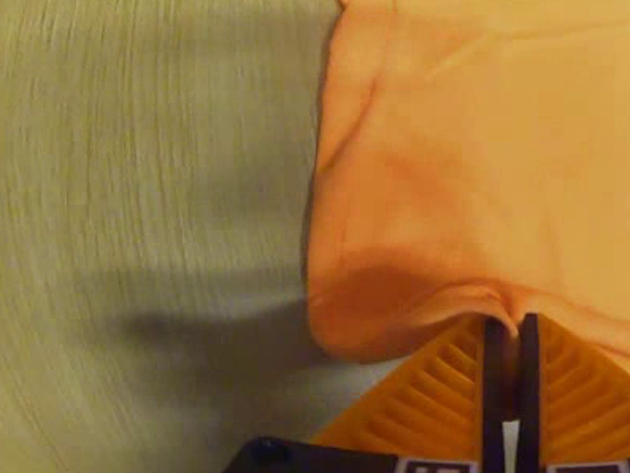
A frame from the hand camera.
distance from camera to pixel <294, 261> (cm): 21.9
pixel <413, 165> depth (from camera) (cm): 22.1
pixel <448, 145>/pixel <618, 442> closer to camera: pixel <618, 442>
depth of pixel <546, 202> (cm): 22.3
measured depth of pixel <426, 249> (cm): 21.4
